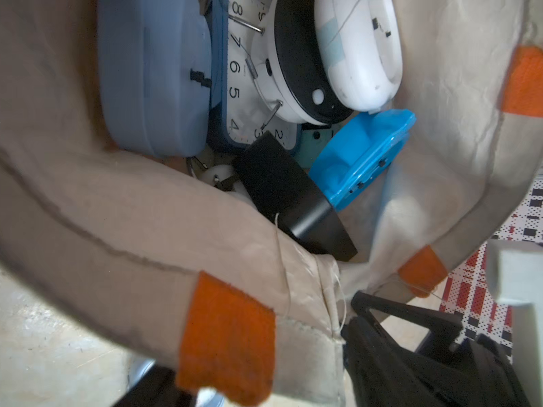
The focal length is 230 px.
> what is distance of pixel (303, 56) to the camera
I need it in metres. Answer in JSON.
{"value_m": 0.183}
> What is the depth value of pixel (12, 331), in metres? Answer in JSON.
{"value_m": 0.182}
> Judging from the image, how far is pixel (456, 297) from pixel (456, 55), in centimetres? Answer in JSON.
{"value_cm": 70.7}
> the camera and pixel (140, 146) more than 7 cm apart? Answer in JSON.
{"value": true}
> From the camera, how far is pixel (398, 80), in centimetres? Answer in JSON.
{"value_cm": 18.2}
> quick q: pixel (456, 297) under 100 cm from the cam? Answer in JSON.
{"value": true}
